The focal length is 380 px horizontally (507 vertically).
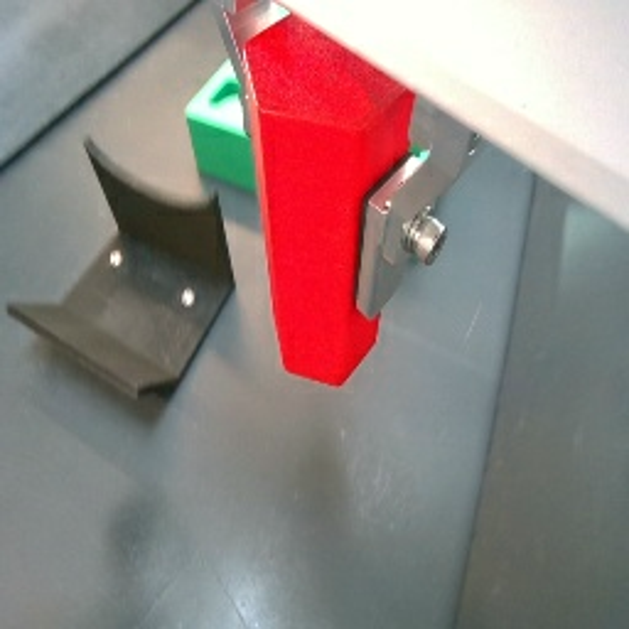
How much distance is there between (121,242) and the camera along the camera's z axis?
0.336 meters

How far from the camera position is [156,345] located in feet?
0.936

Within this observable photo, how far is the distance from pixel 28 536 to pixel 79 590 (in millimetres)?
45

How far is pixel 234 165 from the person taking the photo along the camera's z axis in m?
0.361

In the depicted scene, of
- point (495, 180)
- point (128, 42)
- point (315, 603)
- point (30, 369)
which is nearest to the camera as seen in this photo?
point (315, 603)

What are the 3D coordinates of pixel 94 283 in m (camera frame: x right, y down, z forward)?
(-0.175, -0.019, 0.314)

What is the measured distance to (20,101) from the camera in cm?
41.3

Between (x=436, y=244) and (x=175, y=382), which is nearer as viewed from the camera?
(x=436, y=244)

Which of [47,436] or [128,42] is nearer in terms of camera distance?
[47,436]

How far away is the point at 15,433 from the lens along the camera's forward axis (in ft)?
0.861

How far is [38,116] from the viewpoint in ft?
1.380

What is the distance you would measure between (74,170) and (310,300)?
0.370 metres

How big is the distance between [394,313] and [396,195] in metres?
0.203

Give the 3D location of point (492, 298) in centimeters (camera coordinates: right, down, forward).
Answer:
(14.9, -1.0, 30.7)

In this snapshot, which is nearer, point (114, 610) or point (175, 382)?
point (114, 610)

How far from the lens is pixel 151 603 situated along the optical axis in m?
0.214

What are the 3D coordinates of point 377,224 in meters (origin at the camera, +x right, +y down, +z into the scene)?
(0.020, -0.019, 0.110)

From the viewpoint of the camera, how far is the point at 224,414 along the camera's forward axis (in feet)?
0.874

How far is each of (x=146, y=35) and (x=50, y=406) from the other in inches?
16.19

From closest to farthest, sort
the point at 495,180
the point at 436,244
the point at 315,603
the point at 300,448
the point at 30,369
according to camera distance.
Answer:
the point at 436,244 → the point at 315,603 → the point at 300,448 → the point at 30,369 → the point at 495,180

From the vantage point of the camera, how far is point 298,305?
0.142 metres

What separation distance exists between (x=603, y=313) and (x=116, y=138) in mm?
457

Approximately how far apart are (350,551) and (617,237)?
23.5 centimetres
